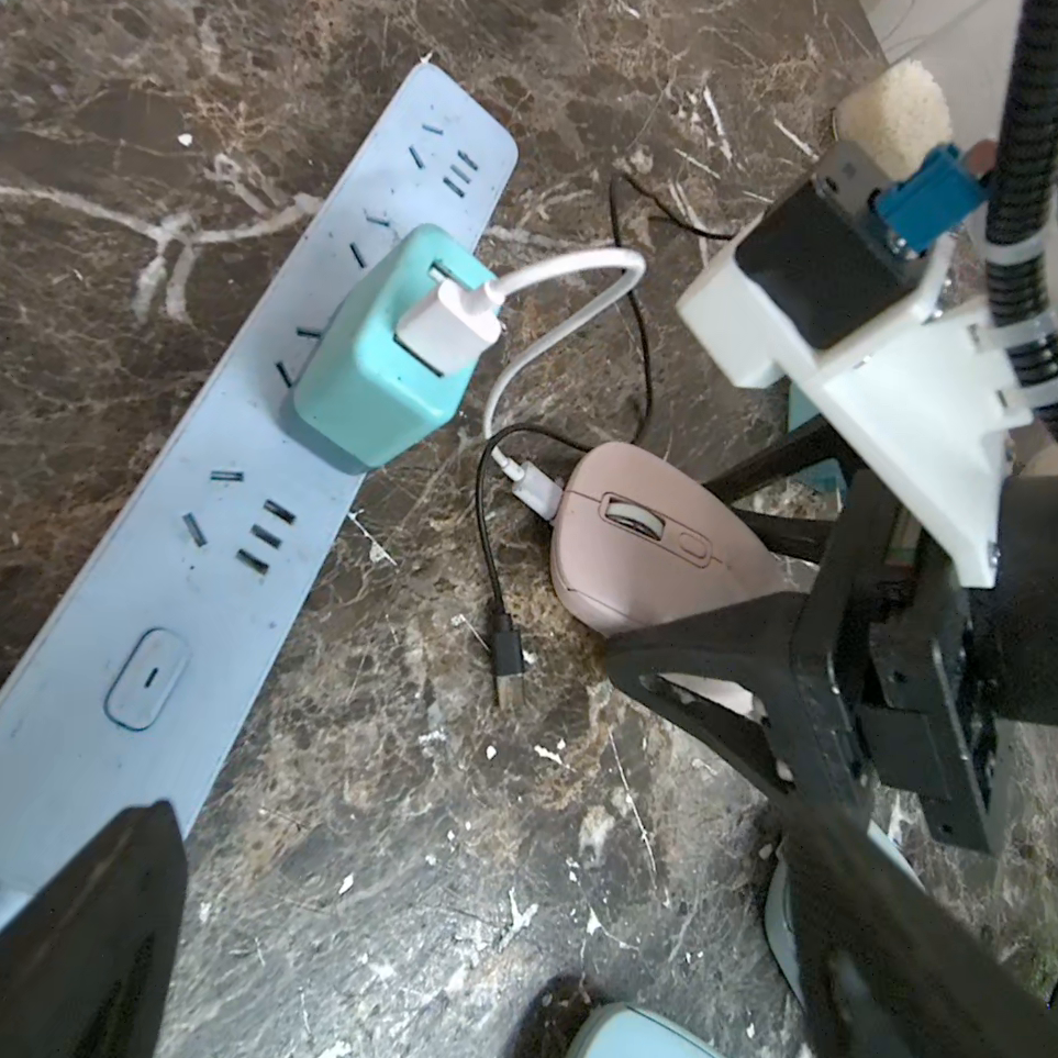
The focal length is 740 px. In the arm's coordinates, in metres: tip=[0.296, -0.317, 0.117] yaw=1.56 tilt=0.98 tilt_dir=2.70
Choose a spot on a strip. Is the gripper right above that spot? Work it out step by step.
Strip: pixel (230, 503)
Where the gripper would land: (244, 800)
Offset right in the picture ≈ -0.019 m
Offset up in the picture ≈ 0.060 m
Picture right, in the arm's axes = (cos(yaw), sin(yaw)) = (cos(1.56), sin(1.56)) = (0.011, 1.000)
Picture up, in the arm's axes = (-sin(yaw), cos(yaw)) = (-1.000, 0.011)
Move = offset right × picture right + offset up × picture up = -0.019 × (0.011, 1.000) + 0.060 × (-1.000, 0.011) = (-0.060, -0.018) m
New position = tip + move = (0.296, -0.317) + (-0.060, -0.018) = (0.236, -0.335) m
Distance to move = √((-0.060)² + (-0.018)²) = 0.063 m
Lined up (within 0.02 m)? 0.063 ≥ 0.02, so no
